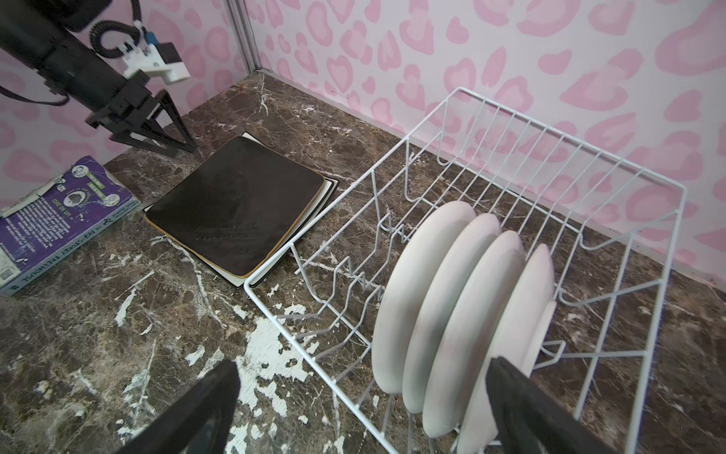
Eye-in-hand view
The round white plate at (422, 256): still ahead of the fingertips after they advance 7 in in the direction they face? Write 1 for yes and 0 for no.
0

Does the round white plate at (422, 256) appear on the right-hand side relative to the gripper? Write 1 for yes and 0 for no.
1

